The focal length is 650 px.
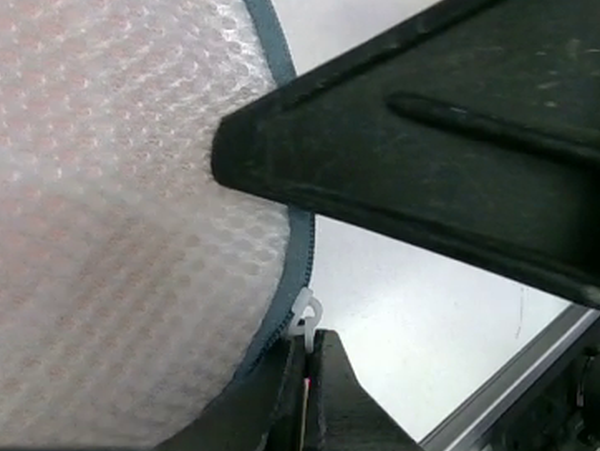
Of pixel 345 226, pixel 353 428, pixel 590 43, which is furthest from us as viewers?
pixel 345 226

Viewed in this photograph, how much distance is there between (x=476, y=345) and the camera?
37.3 centimetres

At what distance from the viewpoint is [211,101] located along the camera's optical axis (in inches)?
5.12

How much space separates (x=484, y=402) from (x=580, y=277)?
11.16 inches

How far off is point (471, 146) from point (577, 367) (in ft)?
1.142

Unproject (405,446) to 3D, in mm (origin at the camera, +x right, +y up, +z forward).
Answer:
(13, -28, 80)

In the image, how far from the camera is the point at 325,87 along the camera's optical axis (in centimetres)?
12.0

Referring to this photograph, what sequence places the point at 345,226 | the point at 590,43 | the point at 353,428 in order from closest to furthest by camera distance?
1. the point at 353,428
2. the point at 590,43
3. the point at 345,226

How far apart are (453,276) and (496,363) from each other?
0.212 feet

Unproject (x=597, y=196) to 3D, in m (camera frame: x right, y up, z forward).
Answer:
(0.053, 0.005, 0.112)

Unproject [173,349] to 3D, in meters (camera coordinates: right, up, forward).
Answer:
(-0.024, -0.023, 0.122)

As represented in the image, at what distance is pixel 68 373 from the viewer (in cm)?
11.3

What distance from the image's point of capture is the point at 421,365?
345 mm

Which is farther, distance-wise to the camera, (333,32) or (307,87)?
(333,32)

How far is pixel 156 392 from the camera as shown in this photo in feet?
0.398

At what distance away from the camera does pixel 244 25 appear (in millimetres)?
132

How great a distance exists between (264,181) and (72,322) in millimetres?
43

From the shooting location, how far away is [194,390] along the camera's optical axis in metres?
0.125

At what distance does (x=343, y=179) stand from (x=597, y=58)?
49mm

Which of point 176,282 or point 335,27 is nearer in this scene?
point 176,282

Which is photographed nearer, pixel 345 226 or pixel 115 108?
pixel 115 108

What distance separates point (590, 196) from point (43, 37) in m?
0.099

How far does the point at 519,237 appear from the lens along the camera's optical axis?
4.53 inches
